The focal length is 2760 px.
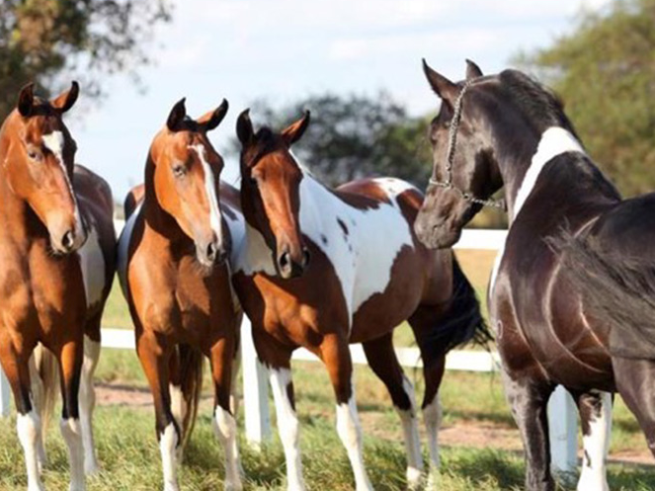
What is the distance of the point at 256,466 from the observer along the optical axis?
15429mm

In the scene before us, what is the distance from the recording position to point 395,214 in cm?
1617

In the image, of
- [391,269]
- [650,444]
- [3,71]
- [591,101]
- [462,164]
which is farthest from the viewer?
[591,101]

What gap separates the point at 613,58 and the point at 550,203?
66.0 meters

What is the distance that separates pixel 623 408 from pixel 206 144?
8.70 m

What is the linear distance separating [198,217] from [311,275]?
958mm

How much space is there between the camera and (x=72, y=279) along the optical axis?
13.8 m

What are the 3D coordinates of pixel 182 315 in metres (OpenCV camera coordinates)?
(-0.72, 0.35, 13.73)

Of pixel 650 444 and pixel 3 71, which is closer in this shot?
pixel 650 444

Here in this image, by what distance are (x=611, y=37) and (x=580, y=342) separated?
66734 millimetres

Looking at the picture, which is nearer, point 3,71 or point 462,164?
point 462,164

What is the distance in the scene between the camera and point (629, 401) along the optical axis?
31.1 ft

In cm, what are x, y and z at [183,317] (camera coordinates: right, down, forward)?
(-72, 36, 1373)

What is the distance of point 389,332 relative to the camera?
16.2m

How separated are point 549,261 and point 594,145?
6313 centimetres

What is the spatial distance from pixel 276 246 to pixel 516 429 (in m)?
7.35

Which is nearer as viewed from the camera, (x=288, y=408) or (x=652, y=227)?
(x=652, y=227)

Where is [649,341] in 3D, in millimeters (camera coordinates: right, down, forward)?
(1073, 319, 9191)

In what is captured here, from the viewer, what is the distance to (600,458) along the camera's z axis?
449 inches

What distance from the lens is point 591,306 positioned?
9.57 metres

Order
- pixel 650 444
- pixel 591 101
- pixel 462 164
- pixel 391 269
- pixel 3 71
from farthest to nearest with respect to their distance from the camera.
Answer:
pixel 591 101 → pixel 3 71 → pixel 391 269 → pixel 462 164 → pixel 650 444

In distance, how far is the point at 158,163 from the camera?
1358cm

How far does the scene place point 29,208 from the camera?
45.0 ft
